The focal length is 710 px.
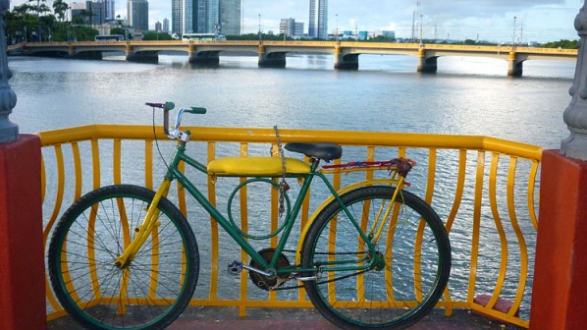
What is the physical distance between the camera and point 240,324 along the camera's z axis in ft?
12.9

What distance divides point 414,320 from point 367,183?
79cm

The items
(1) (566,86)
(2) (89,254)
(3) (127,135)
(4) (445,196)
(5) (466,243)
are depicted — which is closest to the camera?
(3) (127,135)

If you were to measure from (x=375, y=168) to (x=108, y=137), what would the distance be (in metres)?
1.52

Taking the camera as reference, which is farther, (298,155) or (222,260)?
(298,155)

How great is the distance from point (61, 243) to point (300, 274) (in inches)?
48.1

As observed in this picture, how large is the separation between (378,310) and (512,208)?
3.15 ft

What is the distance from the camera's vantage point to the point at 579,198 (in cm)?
306

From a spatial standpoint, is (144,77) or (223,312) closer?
(223,312)

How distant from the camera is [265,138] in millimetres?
3953

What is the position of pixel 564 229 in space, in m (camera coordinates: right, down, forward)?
(1.21, 0.29, 3.16)

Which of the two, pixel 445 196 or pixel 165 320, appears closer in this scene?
pixel 165 320

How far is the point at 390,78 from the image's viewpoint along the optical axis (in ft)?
238

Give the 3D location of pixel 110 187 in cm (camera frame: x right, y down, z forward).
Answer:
(-91, 11, 353)

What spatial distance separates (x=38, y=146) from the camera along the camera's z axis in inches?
132

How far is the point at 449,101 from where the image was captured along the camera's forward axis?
44.5 m

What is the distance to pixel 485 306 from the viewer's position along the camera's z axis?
4.12 m

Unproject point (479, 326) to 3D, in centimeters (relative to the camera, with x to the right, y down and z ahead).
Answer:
(104, 91, 399)

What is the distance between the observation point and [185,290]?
11.8 feet

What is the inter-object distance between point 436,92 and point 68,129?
49344 mm

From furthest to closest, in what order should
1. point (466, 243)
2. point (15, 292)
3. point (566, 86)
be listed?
point (566, 86)
point (466, 243)
point (15, 292)

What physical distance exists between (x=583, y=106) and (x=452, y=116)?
33.7 meters

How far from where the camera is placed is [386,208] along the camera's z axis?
373cm
